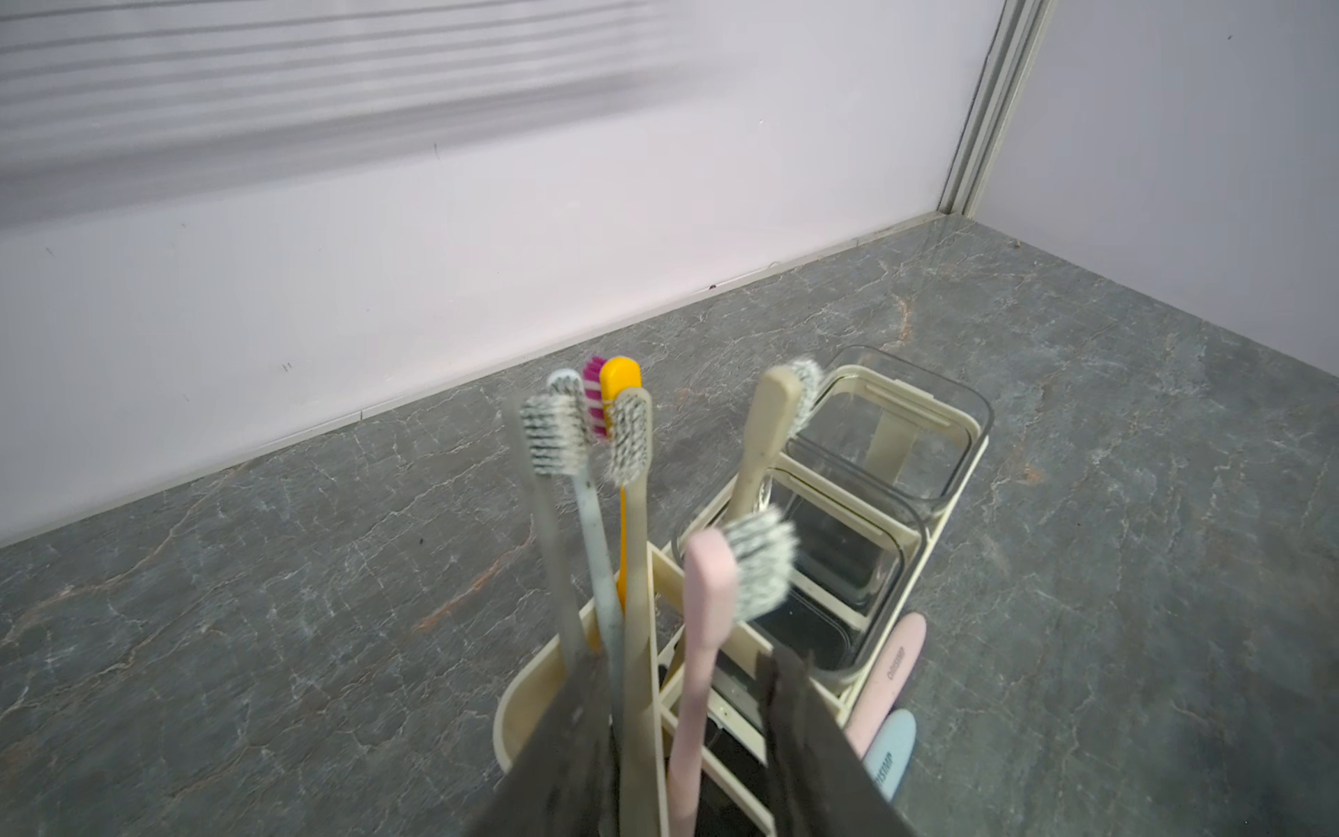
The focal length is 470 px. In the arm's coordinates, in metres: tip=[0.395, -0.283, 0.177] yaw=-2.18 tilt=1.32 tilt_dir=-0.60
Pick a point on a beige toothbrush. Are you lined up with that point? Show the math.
Beige toothbrush: pixel (637, 616)
Where the gripper would land, going straight down: (676, 678)
Error right in the picture ≈ -0.013 m
Error up in the picture ≈ 0.031 m
Picture right, in the arm's axes = (cos(yaw), sin(yaw)) = (cos(-2.18), sin(-2.18)) = (-0.572, -0.820)
Picture up, in the arm's axes = (-sin(yaw), cos(yaw)) = (0.820, -0.572)
Move = error right · picture right + error up · picture up = -0.013 · (-0.572, -0.820) + 0.031 · (0.820, -0.572) = (0.033, -0.007) m
New position = tip + move = (0.395, -0.283) + (0.033, -0.007) = (0.428, -0.290) m
Distance to move = √(0.033² + (-0.007)²) = 0.034 m
Lined up (within 0.02 m)? 0.034 ≥ 0.02, so no
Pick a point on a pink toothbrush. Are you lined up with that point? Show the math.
Pink toothbrush: pixel (706, 581)
Where the gripper would land, going straight down: (676, 678)
Error right in the picture ≈ 0.005 m
Error up in the picture ≈ 0.000 m
Picture right, in the arm's axes = (cos(yaw), sin(yaw)) = (cos(-2.18), sin(-2.18)) = (-0.572, -0.820)
Picture up, in the arm's axes = (-sin(yaw), cos(yaw)) = (0.820, -0.572)
Move = error right · picture right + error up · picture up = 0.005 · (-0.572, -0.820) + 0.000 · (0.820, -0.572) = (-0.003, -0.004) m
New position = tip + move = (0.395, -0.283) + (-0.003, -0.004) = (0.392, -0.287) m
Distance to move = √((-0.003)² + (-0.004)²) = 0.005 m
Lined up (within 0.02 m)? 0.005 < 0.02, so yes
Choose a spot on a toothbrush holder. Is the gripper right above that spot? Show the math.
Toothbrush holder: pixel (517, 713)
Where the gripper would land, going straight down: (676, 678)
Error right in the picture ≈ -0.048 m
Error up in the picture ≈ 0.010 m, after correcting for the viewing angle (in raw pixels, the point is below the landing spot)
Picture right, in the arm's axes = (cos(yaw), sin(yaw)) = (cos(-2.18), sin(-2.18)) = (-0.572, -0.820)
Picture up, in the arm's axes = (-sin(yaw), cos(yaw)) = (0.820, -0.572)
Move = error right · picture right + error up · picture up = -0.048 · (-0.572, -0.820) + 0.010 · (0.820, -0.572) = (0.036, 0.034) m
New position = tip + move = (0.395, -0.283) + (0.036, 0.034) = (0.431, -0.249) m
Distance to move = √(0.036² + 0.034²) = 0.050 m
Lined up (within 0.02 m)? 0.050 ≥ 0.02, so no
